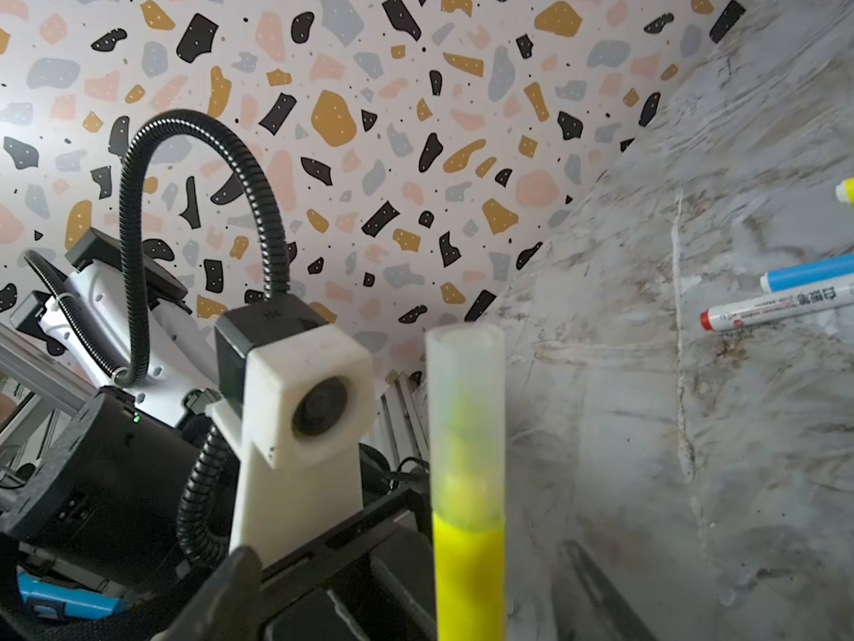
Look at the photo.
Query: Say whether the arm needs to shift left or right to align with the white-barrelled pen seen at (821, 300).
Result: right
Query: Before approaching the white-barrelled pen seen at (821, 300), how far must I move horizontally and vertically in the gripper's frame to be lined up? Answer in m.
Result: right by 0.250; down by 0.054
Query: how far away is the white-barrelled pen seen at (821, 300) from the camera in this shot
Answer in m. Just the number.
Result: 0.297
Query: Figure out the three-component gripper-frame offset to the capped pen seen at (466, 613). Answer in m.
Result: right by 0.013; down by 0.015; forward by 0.001
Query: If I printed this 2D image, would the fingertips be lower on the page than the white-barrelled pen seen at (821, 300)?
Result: yes
